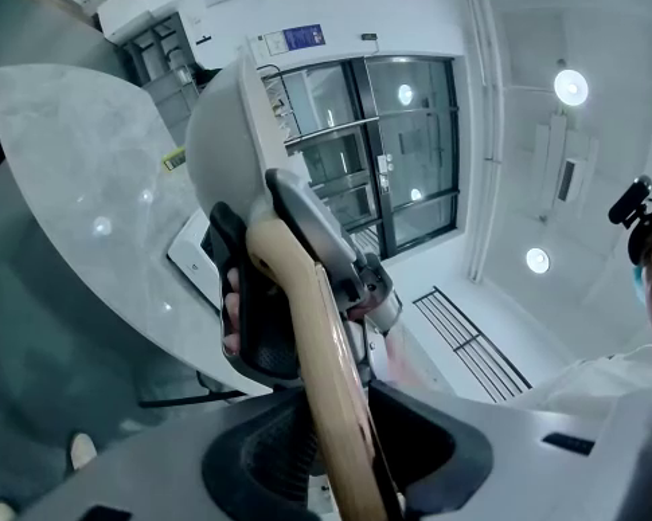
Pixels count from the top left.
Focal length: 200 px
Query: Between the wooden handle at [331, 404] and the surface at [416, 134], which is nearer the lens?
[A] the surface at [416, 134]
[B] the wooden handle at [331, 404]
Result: [B]
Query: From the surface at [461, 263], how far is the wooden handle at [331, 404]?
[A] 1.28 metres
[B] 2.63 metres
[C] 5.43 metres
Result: [C]
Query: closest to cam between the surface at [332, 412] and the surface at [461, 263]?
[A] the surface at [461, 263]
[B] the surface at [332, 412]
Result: [B]
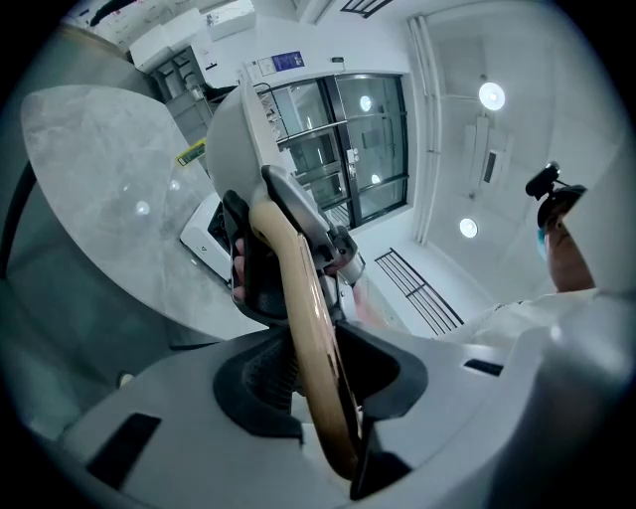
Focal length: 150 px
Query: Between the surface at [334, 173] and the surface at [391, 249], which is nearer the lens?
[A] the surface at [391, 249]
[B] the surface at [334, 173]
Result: [B]
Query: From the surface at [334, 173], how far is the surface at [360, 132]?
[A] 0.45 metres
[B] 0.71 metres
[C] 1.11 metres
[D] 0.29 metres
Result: [C]
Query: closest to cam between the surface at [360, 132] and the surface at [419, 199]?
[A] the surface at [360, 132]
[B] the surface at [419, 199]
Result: [A]
